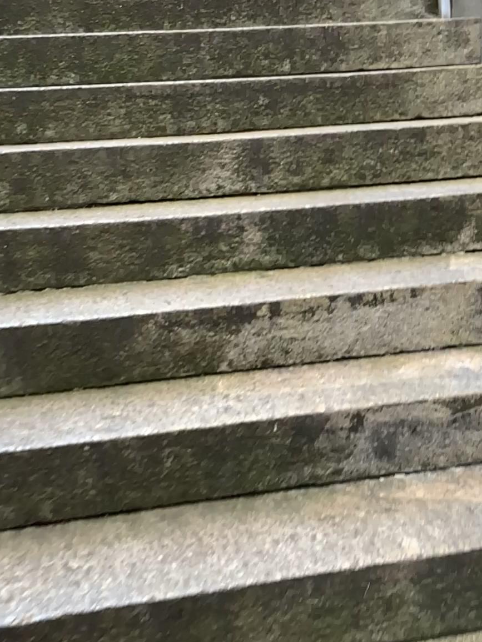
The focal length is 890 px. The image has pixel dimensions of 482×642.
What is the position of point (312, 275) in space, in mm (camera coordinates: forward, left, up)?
(2153, -172, 108)

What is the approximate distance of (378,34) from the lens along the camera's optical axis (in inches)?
131

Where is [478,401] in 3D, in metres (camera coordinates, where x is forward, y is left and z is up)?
(1.86, -0.50, -0.17)

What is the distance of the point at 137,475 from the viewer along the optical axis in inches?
68.6

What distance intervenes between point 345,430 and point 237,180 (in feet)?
3.32

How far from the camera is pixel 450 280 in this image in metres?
2.12

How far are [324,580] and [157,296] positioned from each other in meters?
0.83

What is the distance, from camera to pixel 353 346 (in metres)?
2.08

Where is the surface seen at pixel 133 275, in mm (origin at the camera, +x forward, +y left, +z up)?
(2259, 272, 113)

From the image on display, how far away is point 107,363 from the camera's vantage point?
1.99m

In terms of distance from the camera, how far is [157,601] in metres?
1.46

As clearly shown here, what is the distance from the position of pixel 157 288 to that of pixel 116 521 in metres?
0.63

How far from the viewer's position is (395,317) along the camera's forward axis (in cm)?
211

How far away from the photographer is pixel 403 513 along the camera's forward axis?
169cm

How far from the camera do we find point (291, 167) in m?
2.65
